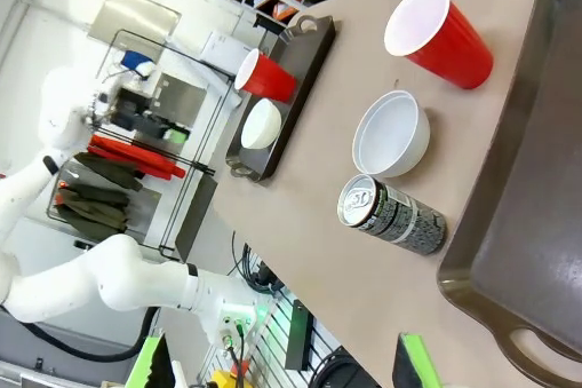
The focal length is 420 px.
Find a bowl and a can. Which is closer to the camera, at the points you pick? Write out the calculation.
Bowl: pixel (393, 131), depth: about 52.8 cm
Can: pixel (374, 207), depth: about 36.5 cm
Comparison: 36.5 < 52.8
Closer to the camera: can
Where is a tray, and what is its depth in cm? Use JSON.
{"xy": [541, 255], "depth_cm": 30.9}
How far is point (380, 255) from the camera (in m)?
0.501
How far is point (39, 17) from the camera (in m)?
3.525
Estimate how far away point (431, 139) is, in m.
0.479
